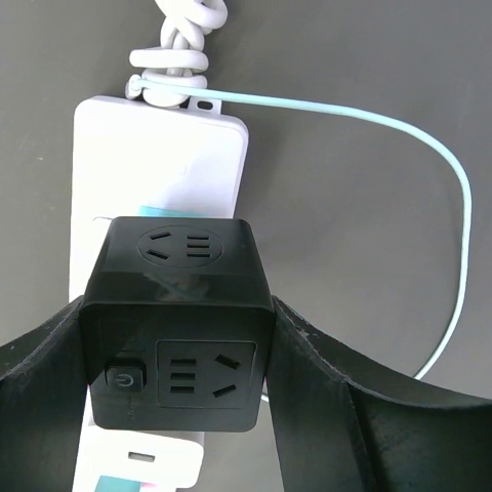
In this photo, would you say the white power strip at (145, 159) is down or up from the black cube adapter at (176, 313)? up
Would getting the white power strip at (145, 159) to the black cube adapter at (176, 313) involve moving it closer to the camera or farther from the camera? closer
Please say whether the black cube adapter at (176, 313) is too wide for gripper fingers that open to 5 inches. No
